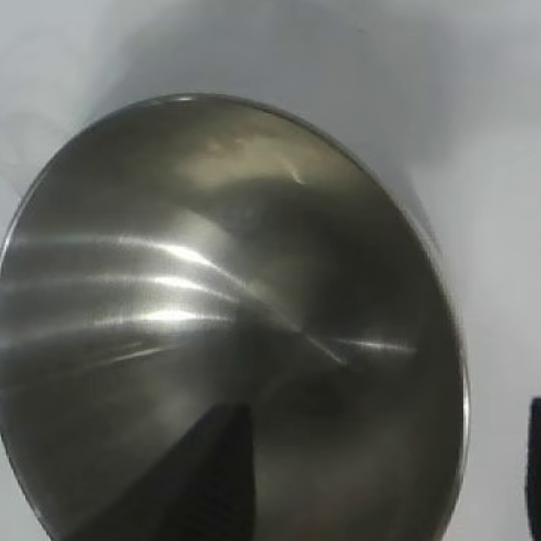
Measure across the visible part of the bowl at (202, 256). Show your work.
Real span ≈ 19.2 cm
Edge pixels: (6, 239), (460, 479)
Span in pixels = √((460 - 6)² + (479 - 239)²) = 514 px
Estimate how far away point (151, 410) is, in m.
0.353
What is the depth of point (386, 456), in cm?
33.1
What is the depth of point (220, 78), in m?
0.376
